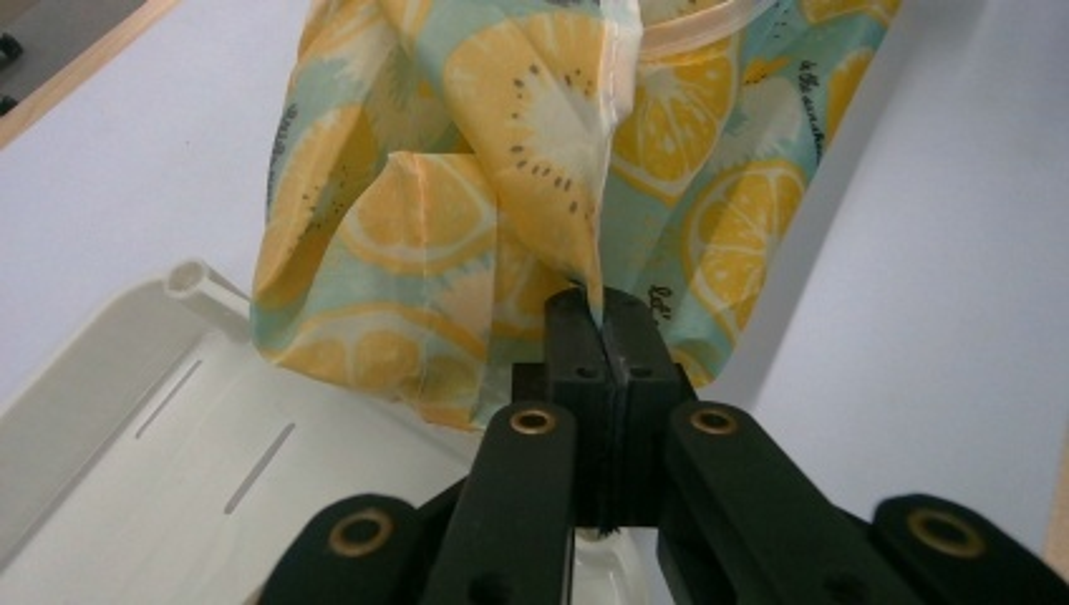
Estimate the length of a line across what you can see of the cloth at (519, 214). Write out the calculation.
Real size ≈ 12.8 cm
Endpoints: (268, 214), (792, 214)
Size in the image = 792 − 268 = 524 px
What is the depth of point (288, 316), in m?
0.11
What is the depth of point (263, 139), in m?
0.28
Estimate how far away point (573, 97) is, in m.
0.09
